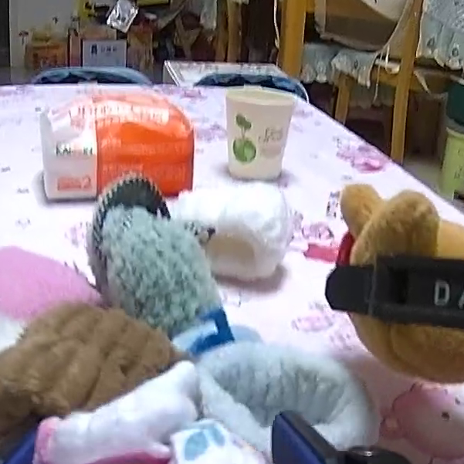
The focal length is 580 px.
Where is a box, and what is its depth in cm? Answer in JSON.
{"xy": [94, 51], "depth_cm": 330.1}
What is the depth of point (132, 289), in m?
0.245
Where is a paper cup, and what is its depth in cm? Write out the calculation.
Pixel: (257, 114)
Edge pixels: (228, 133), (288, 133)
Size in the image = 288 - 228 = 60 px
Real size ≈ 5.2 cm
Depth = focal length * real size / size in the image = 580 * 5.2 / 60 = 50.3 cm
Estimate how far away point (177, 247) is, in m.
0.247
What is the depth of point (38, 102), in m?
0.739
